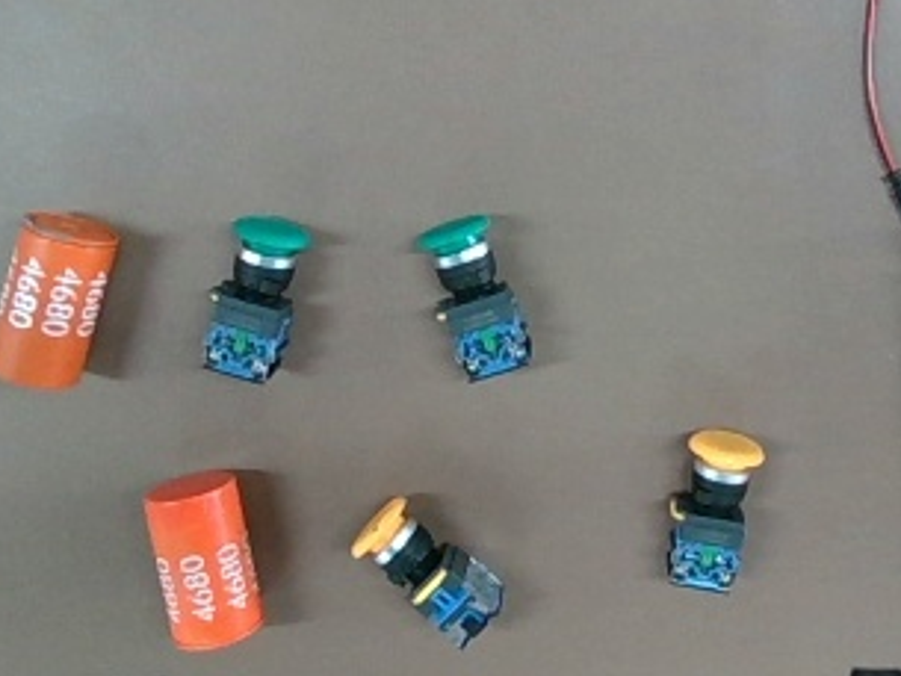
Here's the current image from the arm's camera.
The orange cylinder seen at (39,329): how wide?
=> 4.5 cm
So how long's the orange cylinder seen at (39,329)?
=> 8.6 cm
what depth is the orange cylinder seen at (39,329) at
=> 55.5 cm
